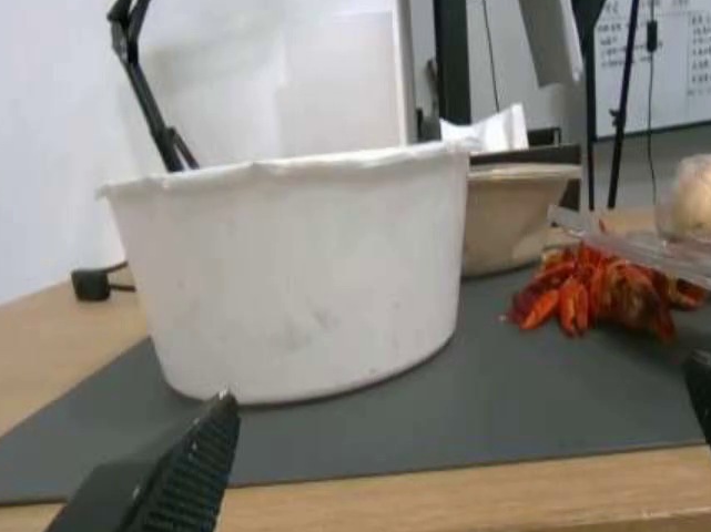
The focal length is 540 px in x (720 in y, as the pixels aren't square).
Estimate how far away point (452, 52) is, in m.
0.918
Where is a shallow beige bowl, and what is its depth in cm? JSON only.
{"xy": [513, 217], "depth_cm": 47.1}
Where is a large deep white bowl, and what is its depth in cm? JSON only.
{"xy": [302, 273], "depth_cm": 25.8}
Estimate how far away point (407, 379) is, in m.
0.290
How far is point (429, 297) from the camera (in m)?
0.304
